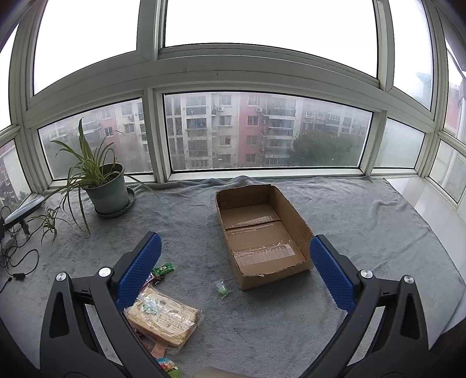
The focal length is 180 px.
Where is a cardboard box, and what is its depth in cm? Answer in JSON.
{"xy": [267, 236], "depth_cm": 42.0}
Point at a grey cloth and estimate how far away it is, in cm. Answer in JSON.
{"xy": [272, 330], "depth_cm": 22.8}
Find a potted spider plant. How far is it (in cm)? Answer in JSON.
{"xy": [102, 181], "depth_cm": 42.4}
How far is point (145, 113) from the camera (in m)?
0.466
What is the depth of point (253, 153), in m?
0.642
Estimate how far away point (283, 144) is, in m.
0.635
